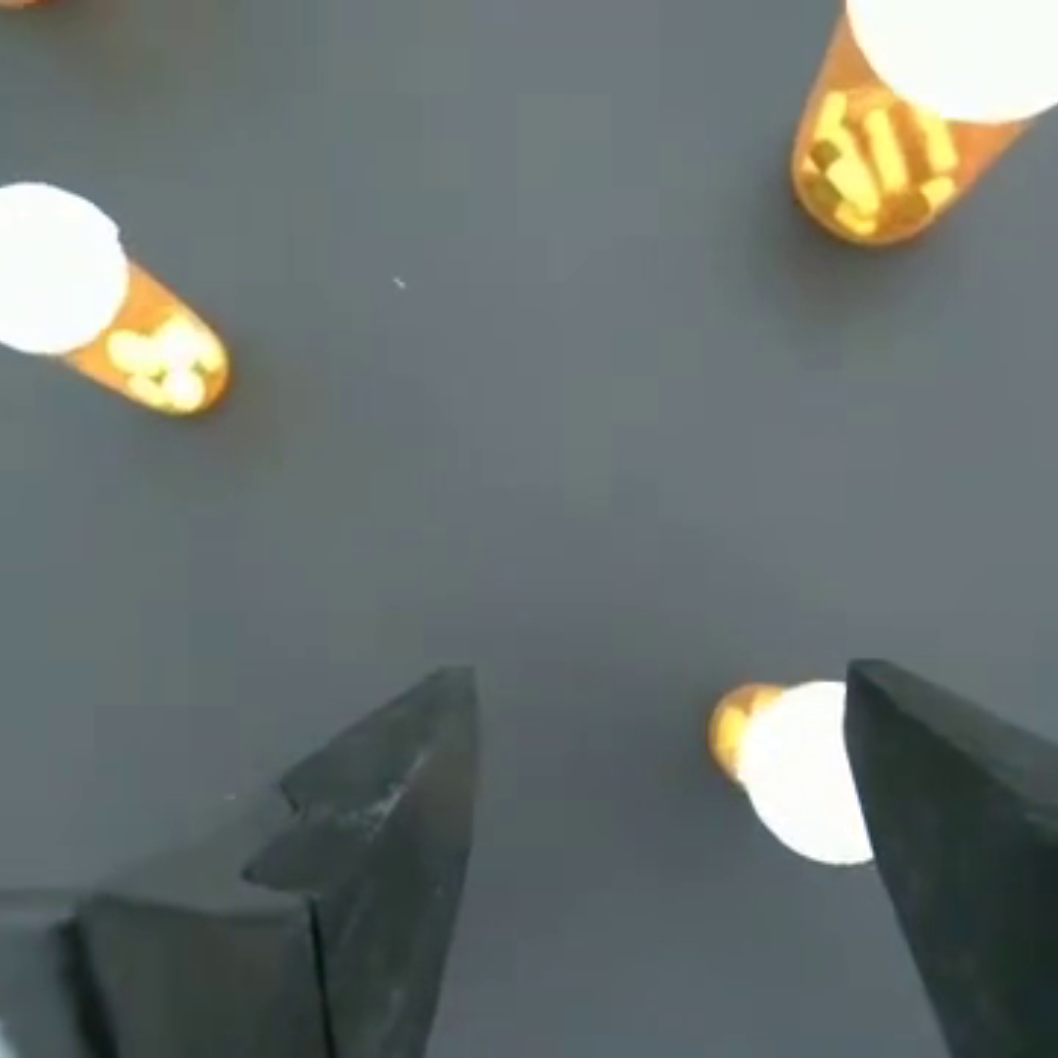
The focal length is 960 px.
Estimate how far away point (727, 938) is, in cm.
20.0
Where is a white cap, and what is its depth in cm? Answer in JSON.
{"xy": [985, 60], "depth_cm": 15.1}
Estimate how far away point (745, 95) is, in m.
0.221
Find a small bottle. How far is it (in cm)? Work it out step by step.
Pixel: (51, 289)
Edges: (66, 361), (119, 237)
Apparent span = √((119 - 66)² + (361 - 237)²) = 135 px
Actual span ≈ 2.3 cm
Depth = focal length · actual span / apparent span = 960 · 2.3 / 135 = 16.4 cm
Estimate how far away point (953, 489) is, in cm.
21.0
